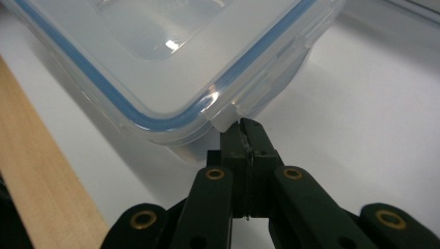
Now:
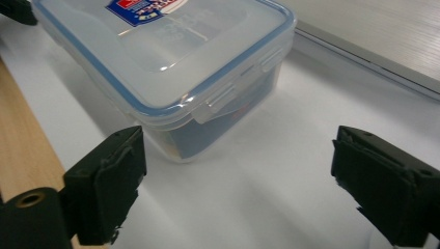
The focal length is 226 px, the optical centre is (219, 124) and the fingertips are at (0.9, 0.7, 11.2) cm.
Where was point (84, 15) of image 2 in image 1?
out of view
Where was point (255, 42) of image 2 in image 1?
[296, 4]
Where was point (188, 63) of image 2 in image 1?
[201, 44]
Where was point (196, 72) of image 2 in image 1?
[214, 56]
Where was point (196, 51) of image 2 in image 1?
[210, 24]
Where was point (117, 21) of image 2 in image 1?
out of view
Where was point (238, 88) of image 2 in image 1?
[273, 76]
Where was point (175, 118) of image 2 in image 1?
[190, 131]
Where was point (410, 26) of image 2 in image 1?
out of view
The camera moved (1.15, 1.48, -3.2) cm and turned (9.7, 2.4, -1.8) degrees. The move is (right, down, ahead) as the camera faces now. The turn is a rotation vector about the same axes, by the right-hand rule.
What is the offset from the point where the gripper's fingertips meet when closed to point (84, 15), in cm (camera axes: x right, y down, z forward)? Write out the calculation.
In image 1: out of view, so can't triangulate
Depth: about 16.1 cm
Right of the camera: about -9.7 cm
Down from the camera: about -7.9 cm
From the fingertips = (right, down, depth) - fingertips = (-9.7, -7.9, 16.1) - (0.9, 0.7, 11.2) = (-10.6, -8.6, 4.9) cm
Between the fingers? no
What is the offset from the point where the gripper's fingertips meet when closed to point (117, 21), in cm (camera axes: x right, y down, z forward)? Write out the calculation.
In image 1: out of view, so can't triangulate
Depth: about 15.4 cm
Right of the camera = (x - centre x) * depth / focal length = (117 - 219) * 15.4 / 226 = -7.0 cm
Down from the camera = (y - centre y) * depth / focal length = (21 - 124) * 15.4 / 226 = -7.0 cm
From the fingertips = (right, down, depth) - fingertips = (-7.0, -7.0, 15.4) - (0.9, 0.7, 11.2) = (-7.9, -7.7, 4.2) cm
Between the fingers? no
